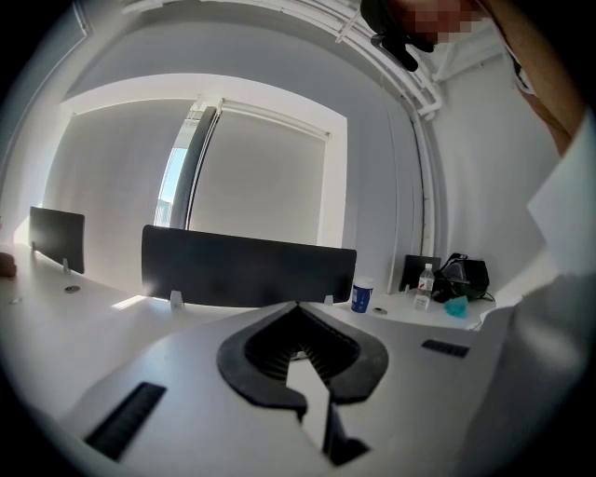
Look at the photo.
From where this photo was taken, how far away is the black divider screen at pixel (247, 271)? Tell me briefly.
Looks like 43.3 centimeters.
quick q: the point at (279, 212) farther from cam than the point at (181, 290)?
yes
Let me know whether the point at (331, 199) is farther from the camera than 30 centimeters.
yes
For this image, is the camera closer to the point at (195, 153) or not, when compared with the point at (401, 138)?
yes
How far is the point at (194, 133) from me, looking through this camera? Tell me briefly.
56.0 centimeters, roughly.
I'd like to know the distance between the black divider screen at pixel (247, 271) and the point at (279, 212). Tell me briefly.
Just about 40.2 centimeters.
